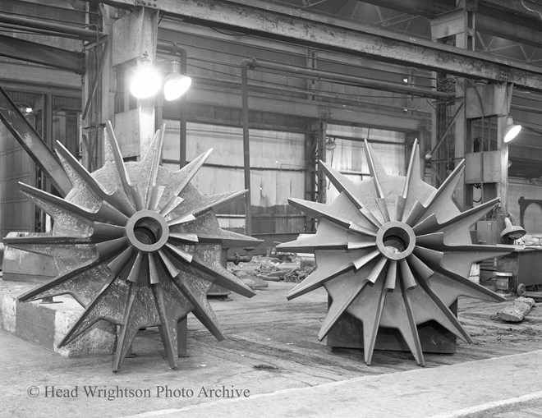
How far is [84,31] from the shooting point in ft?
32.4

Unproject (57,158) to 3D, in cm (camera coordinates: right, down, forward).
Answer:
(-317, -74, 980)

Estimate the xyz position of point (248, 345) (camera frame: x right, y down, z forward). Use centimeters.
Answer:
(-23, 140, 680)

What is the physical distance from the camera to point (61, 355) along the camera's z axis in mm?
6059

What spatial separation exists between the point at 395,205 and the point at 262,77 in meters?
19.4

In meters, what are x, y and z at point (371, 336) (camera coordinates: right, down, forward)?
(0.88, 1.12, 5.79)

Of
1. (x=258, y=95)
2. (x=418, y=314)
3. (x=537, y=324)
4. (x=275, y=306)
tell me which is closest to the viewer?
(x=418, y=314)

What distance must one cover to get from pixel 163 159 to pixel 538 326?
14936 mm

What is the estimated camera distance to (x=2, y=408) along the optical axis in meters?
4.26

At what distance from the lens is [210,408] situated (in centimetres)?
410

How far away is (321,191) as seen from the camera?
24.5m

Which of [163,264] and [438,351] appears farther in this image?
[438,351]

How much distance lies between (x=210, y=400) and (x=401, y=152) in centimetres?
2464

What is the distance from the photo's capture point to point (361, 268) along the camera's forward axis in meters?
5.91

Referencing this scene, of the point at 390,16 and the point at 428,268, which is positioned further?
the point at 390,16

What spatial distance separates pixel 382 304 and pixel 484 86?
996 centimetres

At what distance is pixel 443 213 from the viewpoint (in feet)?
20.6

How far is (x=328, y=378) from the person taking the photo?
5.28m

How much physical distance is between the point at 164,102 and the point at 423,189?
15798 millimetres

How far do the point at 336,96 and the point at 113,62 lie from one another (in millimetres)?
16763

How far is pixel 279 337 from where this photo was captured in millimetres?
7316

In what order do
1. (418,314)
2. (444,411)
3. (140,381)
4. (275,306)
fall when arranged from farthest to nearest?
1. (275,306)
2. (418,314)
3. (140,381)
4. (444,411)

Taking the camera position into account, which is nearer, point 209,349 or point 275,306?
point 209,349
